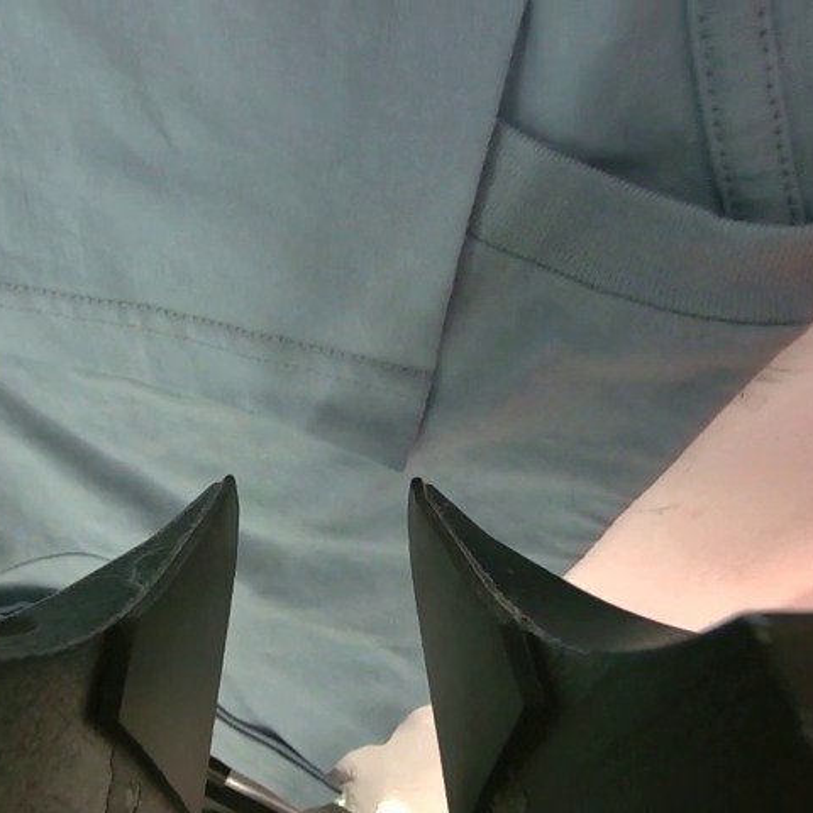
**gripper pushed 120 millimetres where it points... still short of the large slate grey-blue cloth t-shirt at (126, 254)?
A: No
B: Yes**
A: No

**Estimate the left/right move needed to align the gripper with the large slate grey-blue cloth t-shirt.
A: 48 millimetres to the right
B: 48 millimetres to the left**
B: 48 millimetres to the left

